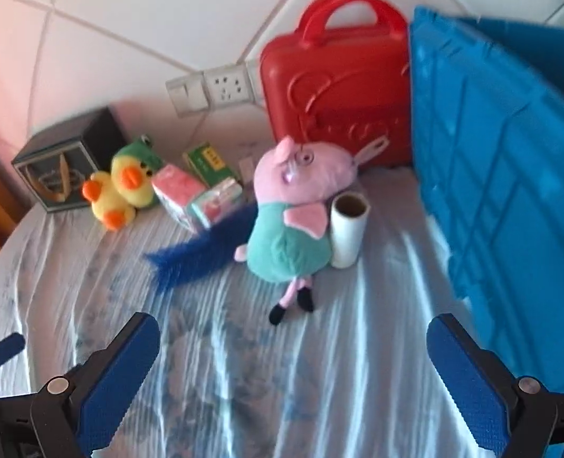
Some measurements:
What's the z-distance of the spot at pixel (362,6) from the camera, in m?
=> 0.415 meters
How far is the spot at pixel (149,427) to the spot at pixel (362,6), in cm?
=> 67.9 centimeters
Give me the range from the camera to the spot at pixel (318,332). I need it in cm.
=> 38.4 centimeters
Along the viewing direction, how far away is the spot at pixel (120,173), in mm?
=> 539 millimeters
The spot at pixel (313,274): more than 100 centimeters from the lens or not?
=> No
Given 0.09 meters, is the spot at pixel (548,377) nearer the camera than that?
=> No
